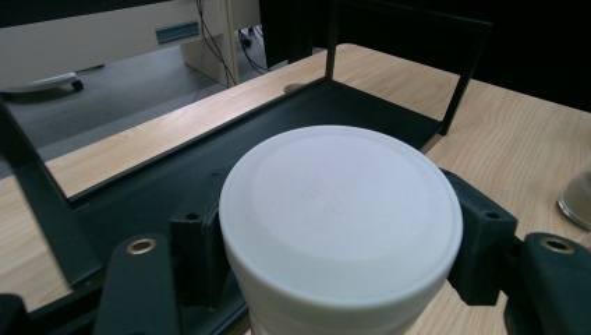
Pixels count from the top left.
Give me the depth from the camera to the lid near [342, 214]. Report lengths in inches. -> approx. 2.6 inches
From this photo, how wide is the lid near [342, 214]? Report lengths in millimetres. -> approx. 54 millimetres
